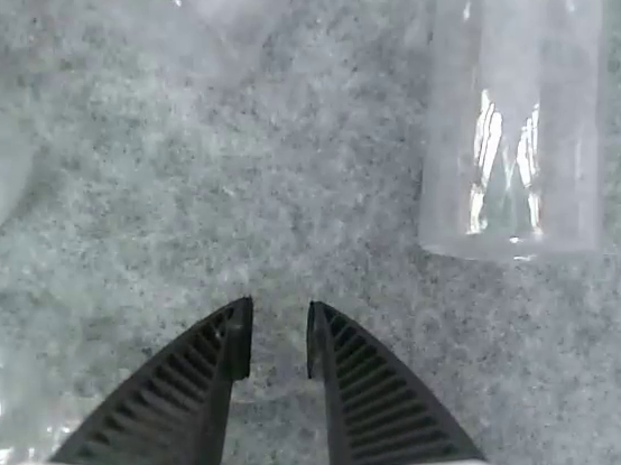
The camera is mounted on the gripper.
nearer of the spot at (64, 313) and the spot at (442, 14)	The spot at (64, 313)
the spot at (526, 167) depth from viewpoint	5.9 inches
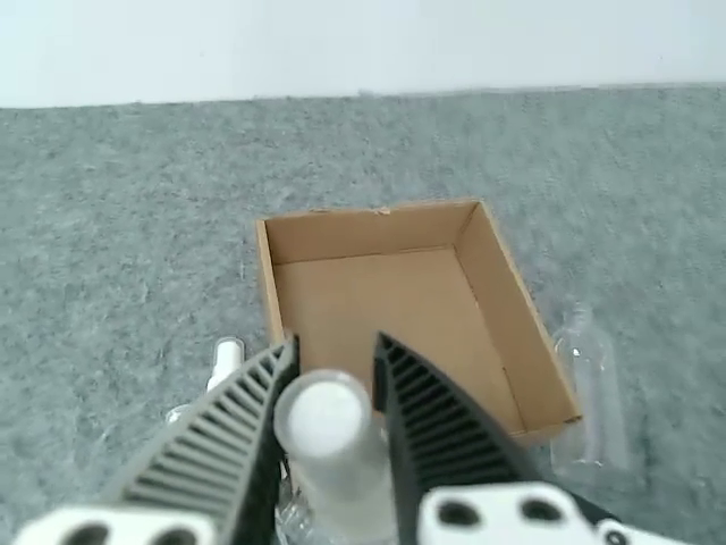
the spot at (357, 176) depth from viewpoint	17.5 inches
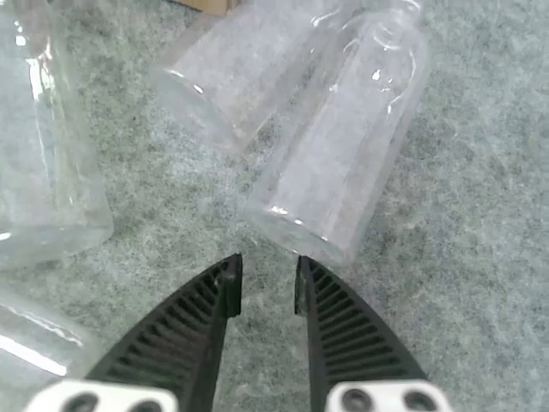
the spot at (502, 278) depth from viewpoint	6.6 inches
